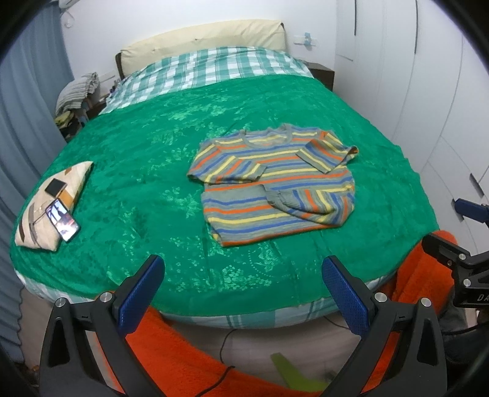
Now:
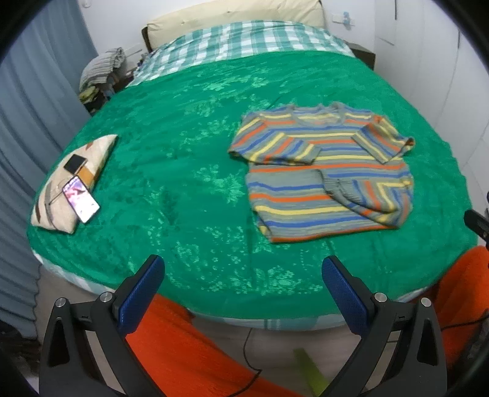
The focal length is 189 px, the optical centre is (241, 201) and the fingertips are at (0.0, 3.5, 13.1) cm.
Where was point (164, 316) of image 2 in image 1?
[148, 318]
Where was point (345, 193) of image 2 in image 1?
[284, 201]
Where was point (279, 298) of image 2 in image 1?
[235, 293]
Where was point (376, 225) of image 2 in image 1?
[316, 226]
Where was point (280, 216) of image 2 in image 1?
[229, 225]
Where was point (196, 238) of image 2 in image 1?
[163, 247]
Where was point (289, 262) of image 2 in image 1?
[239, 262]
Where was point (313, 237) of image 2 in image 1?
[257, 239]
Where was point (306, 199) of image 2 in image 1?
[251, 209]
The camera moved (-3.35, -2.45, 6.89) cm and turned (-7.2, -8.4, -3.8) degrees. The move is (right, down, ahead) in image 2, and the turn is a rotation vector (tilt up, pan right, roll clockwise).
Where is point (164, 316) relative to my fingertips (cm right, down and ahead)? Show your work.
In image 1: (148, 318)
Lens distortion: too large to triangulate
Estimated depth ≈ 23.5 cm
Right of the camera ≈ -11.8 cm
Down from the camera ≈ 17.7 cm
From the fingertips = (right, down, depth) − fingertips = (-11.8, 17.7, 23.5) − (0.0, 3.5, 13.1) = (-11.8, 14.2, 10.4) cm
Between the fingers? no
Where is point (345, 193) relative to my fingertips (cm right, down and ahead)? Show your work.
In image 1: (284, 201)
Lens distortion: too large to triangulate
Estimated depth ≈ 28.7 cm
Right of the camera ≈ 17.8 cm
Down from the camera ≈ -1.4 cm
From the fingertips = (right, down, depth) − fingertips = (17.8, -1.4, 28.7) − (0.0, 3.5, 13.1) = (17.8, -4.9, 15.6) cm
Between the fingers? no
